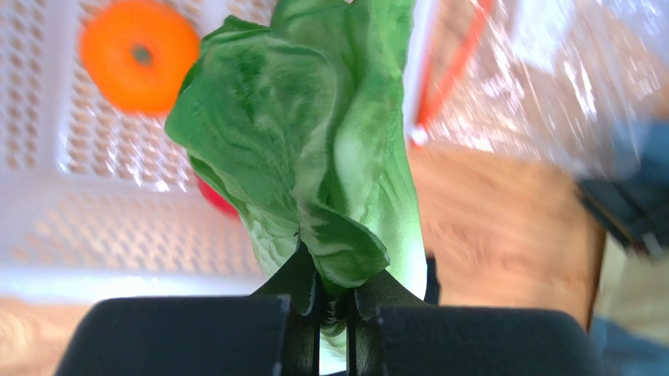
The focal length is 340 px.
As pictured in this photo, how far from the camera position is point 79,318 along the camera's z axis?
27.6 cm

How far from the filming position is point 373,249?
0.085 metres

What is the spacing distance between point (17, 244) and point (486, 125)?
449 millimetres

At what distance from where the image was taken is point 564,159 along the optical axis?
1.463 ft

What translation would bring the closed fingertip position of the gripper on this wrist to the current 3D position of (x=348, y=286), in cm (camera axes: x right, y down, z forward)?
(0.3, 0.5, -6.5)

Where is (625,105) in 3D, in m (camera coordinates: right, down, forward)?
(0.400, -0.121, 0.469)

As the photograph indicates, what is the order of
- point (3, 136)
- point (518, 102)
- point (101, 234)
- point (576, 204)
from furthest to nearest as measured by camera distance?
point (576, 204) > point (518, 102) > point (101, 234) > point (3, 136)

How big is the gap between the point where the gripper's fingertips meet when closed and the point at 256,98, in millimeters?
69

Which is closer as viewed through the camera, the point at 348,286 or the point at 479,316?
the point at 479,316

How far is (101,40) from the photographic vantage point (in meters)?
0.220

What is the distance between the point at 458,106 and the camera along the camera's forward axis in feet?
1.217

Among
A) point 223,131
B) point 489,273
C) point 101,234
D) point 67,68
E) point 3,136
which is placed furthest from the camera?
point 489,273

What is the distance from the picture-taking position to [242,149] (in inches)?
4.30

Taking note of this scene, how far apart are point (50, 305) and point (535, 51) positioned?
54.1cm

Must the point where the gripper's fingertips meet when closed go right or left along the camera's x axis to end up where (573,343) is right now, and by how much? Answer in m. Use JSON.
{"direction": "right", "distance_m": 0.023}

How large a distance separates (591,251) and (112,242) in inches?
24.07

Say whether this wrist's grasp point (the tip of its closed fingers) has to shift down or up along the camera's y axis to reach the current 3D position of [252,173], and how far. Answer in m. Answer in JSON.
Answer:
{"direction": "up", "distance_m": 0.025}

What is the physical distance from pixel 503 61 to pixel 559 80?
95 millimetres

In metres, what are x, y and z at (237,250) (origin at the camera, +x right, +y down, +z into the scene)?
(-0.094, 0.054, 0.310)

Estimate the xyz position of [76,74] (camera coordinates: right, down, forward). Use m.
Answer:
(-0.188, -0.083, 0.240)

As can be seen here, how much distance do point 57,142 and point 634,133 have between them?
0.586m

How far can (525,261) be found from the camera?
1.499 ft

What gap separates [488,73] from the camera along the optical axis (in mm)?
377

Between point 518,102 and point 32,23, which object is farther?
point 518,102

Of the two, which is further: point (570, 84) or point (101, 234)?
point (570, 84)

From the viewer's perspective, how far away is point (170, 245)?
29.1 centimetres

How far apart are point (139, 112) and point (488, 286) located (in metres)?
0.432
